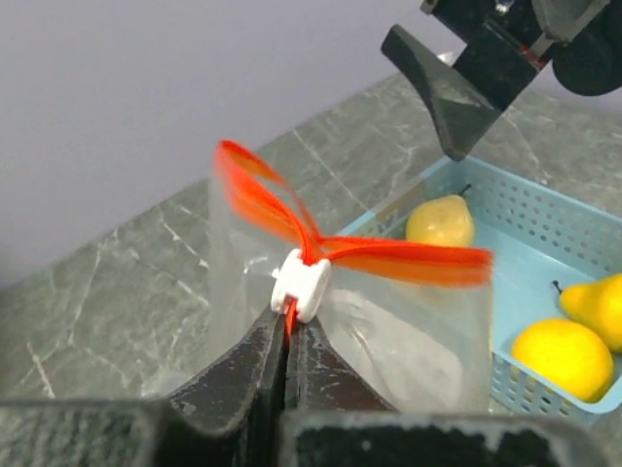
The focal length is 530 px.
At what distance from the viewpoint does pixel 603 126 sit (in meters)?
0.776

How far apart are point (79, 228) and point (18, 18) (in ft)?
0.899

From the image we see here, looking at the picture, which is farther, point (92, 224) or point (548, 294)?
point (92, 224)

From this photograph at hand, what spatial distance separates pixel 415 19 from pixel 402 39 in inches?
25.11

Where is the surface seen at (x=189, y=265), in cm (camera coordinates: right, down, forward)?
(-15.5, 4.2, 67.9)

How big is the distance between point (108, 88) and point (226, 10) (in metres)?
0.191

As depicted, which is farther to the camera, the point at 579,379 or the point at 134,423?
the point at 579,379

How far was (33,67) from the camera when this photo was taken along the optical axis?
60.1 centimetres

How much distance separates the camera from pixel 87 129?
674 mm

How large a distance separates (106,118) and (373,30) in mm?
474

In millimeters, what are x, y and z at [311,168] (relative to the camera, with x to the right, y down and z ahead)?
(1, -97, 801)

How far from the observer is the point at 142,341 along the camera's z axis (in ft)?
1.957

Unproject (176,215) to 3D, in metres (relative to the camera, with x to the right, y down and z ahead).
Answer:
(-0.193, -0.025, 0.763)

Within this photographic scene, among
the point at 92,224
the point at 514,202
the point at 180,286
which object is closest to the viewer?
the point at 514,202

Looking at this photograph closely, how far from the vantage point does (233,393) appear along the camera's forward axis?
8.1 cm

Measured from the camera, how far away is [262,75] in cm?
80.8

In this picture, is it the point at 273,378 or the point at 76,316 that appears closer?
the point at 273,378

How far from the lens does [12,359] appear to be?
60.4cm

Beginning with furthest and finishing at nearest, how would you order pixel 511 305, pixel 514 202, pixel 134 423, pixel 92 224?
pixel 92 224 → pixel 514 202 → pixel 511 305 → pixel 134 423

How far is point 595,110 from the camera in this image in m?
0.810

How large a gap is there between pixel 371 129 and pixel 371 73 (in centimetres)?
15.1

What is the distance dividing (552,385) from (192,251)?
466 mm

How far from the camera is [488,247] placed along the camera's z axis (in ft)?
2.034
